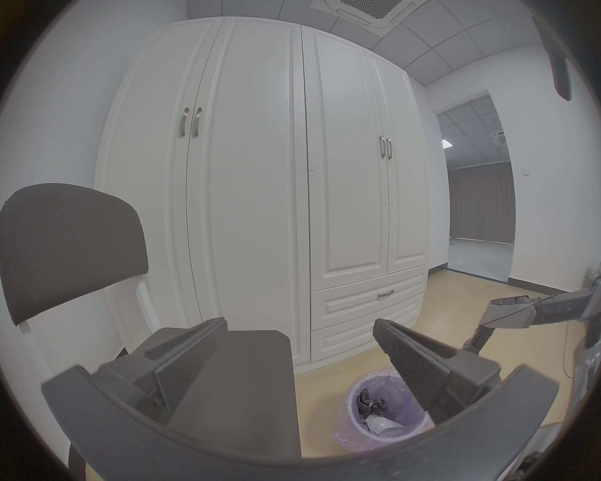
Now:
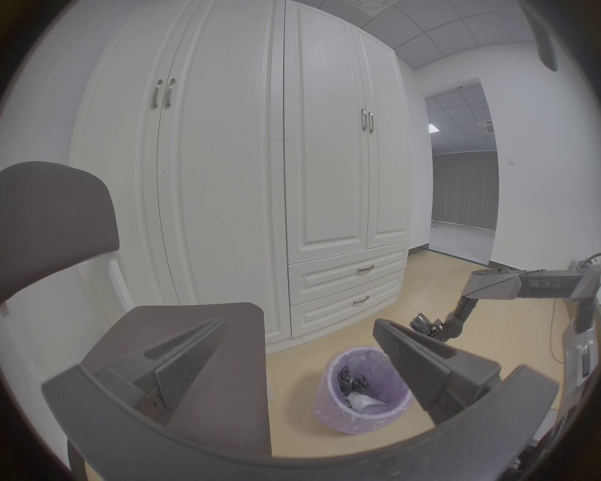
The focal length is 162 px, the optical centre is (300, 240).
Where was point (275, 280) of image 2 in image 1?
[298, 305]
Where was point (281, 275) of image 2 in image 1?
[304, 301]
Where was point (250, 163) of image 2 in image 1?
[276, 195]
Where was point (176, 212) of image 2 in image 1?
[205, 239]
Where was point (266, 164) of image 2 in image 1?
[291, 195]
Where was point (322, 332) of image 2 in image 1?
[341, 356]
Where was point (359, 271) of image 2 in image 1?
[379, 296]
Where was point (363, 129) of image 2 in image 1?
[382, 156]
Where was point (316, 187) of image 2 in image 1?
[339, 216]
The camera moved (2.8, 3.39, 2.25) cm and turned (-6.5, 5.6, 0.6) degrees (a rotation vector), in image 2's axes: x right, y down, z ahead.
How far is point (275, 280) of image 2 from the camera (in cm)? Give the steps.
In image 1: (298, 305)
Lens distortion: small
With the camera's turn undone = (298, 305) rotated by (6.5, -5.6, -0.6) degrees = (283, 285)
Disparity in x = 283 - 275 = 8 px, too small to triangulate
Depth by eye ~ 58.4 cm
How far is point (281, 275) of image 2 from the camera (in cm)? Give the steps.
In image 1: (304, 301)
Lens distortion: small
With the camera's turn undone = (304, 301) rotated by (6.5, -5.6, -0.6) degrees = (289, 281)
Disparity in x = 289 - 281 = 8 px, too small to triangulate
Depth by eye ~ 58.9 cm
